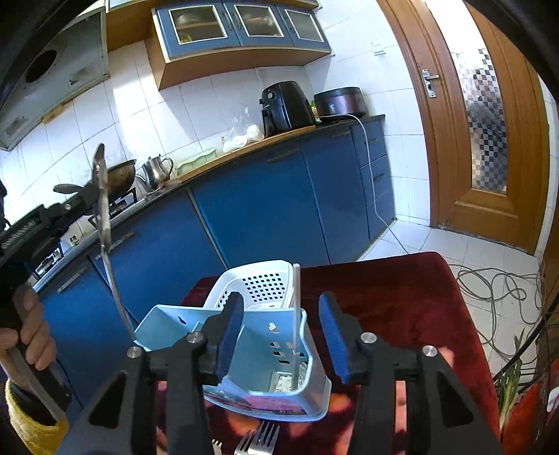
Prompt: Tell me which of the spot at (221,264) and the white perforated plastic basket at pixel (266,284) sits nearer to the lens.
A. the spot at (221,264) B. the white perforated plastic basket at pixel (266,284)
Response: B

Prompt: Estimate the camera's range to the slim white-handled utensil at pixel (296,315).
A. 256 mm B. 95 mm C. 156 mm
Response: C

Prompt: Checking: how far is the spot at (418,261) from my camera right now?
A. 236 mm B. 332 mm
Response: B

Prompt: distance camera the spot at (171,79)
A. 737 mm B. 439 mm C. 1237 mm
Response: A

Prompt: In this image, which is closer: the spot at (218,227) or the spot at (142,363)?
A. the spot at (142,363) B. the spot at (218,227)
Response: A

